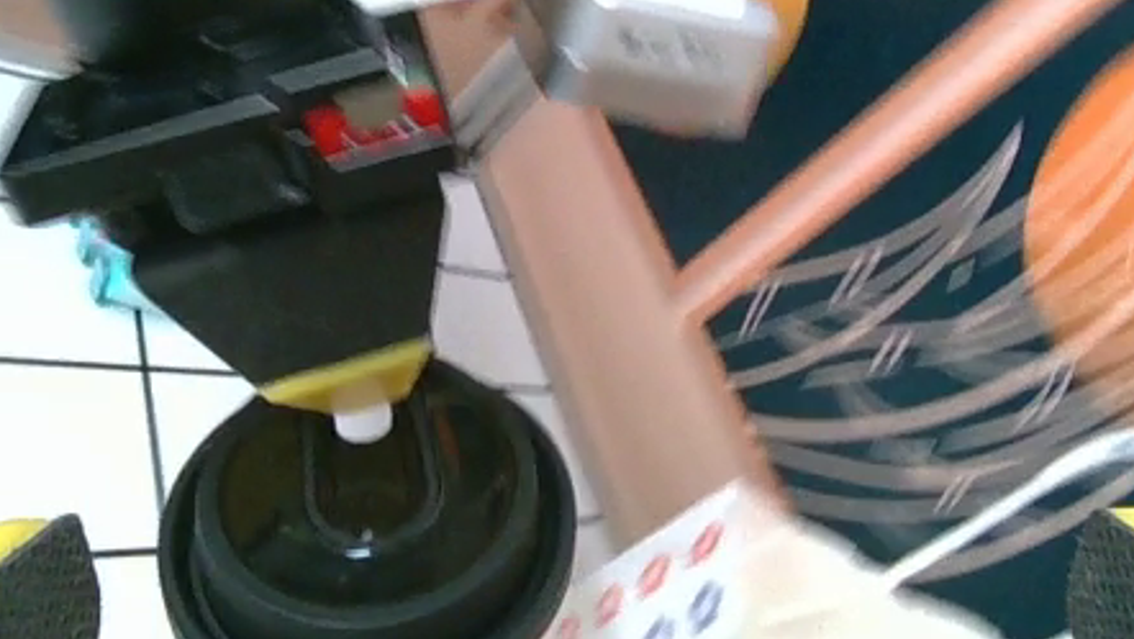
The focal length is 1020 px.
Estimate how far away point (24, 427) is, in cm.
47.2
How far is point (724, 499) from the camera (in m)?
0.33
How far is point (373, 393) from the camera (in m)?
0.22
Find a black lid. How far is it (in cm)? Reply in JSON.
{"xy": [352, 586], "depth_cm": 20.2}
